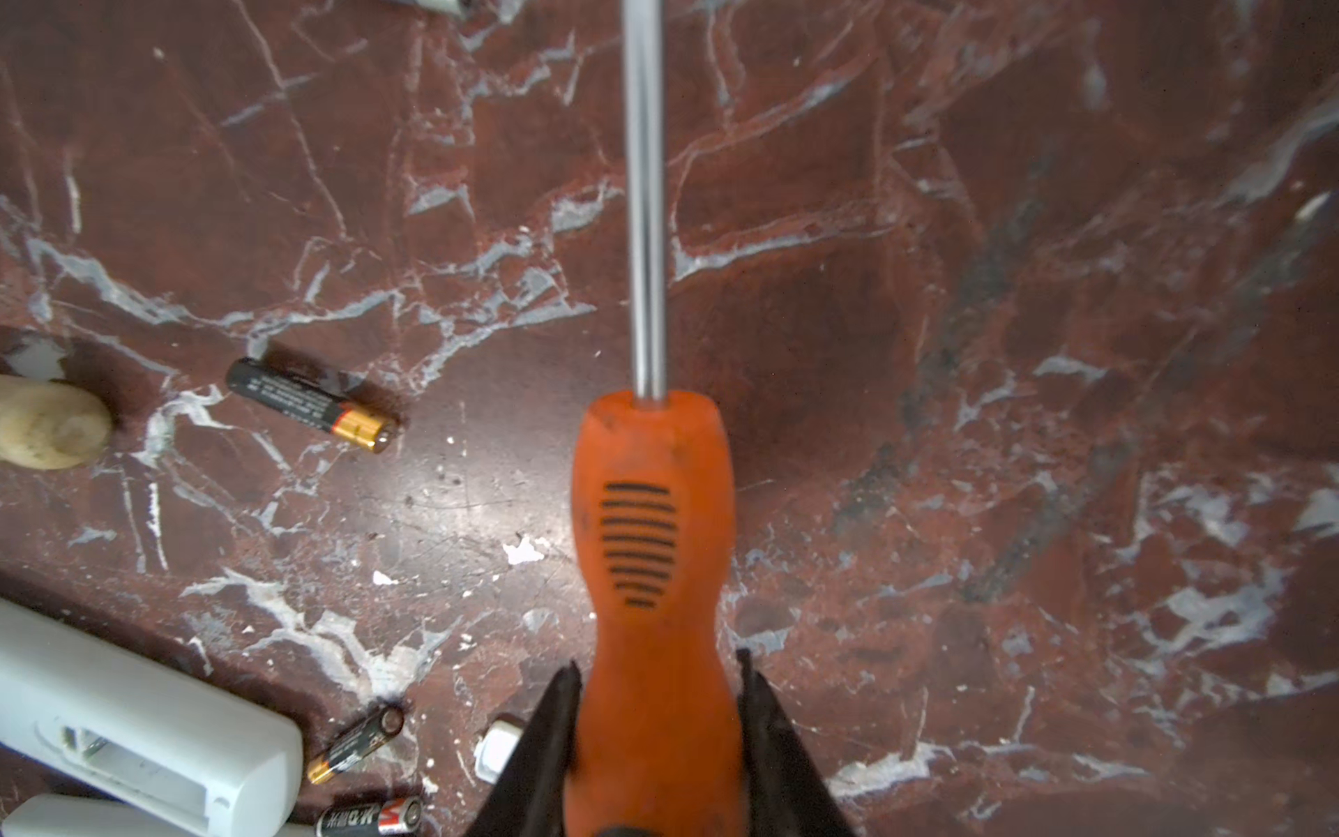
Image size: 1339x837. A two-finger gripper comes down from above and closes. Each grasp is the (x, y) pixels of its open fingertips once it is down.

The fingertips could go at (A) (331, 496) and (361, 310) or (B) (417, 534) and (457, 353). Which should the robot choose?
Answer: A

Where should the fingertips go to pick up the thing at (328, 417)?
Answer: [[312, 448], [331, 344]]

